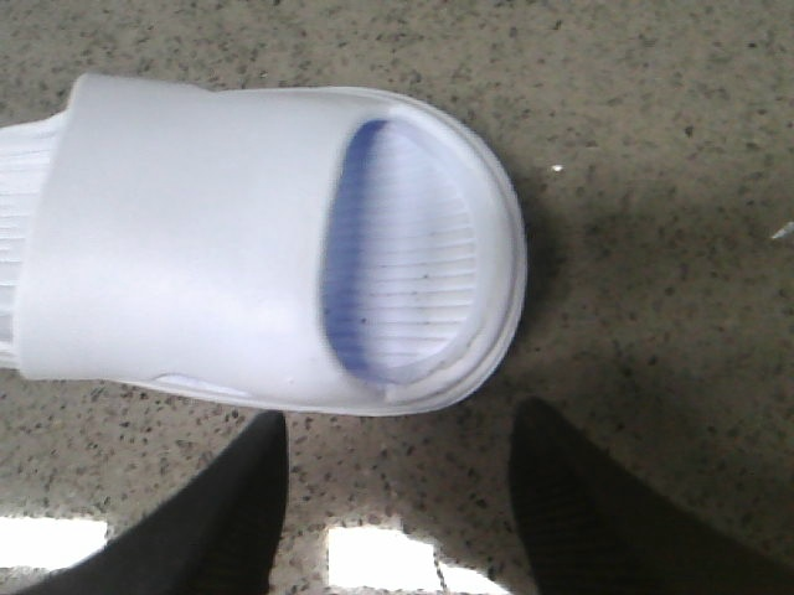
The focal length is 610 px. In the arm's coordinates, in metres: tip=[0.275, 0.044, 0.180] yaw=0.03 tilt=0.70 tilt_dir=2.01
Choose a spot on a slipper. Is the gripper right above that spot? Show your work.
Slipper: pixel (274, 248)
Where the gripper would land: (471, 450)
Offset right in the image: about -0.037 m
Offset up in the image: about 0.050 m
Image right, in the arm's axes = (cos(yaw), sin(yaw)) = (cos(0.03), sin(0.03)) = (1.000, 0.030)
Image up, in the arm's axes = (-sin(yaw), cos(yaw)) = (-0.030, 1.000)
Move = offset right * image right + offset up * image up = -0.037 * (1.000, 0.030) + 0.050 * (-0.030, 1.000) = (-0.038, 0.049) m
New position = tip + move = (0.275, 0.044) + (-0.038, 0.049) = (0.237, 0.093) m
Length of the move = sqrt((-0.038)^2 + 0.049^2) = 0.062 m
Lined up (within 0.02 m)? 0.062 >= 0.02, so no
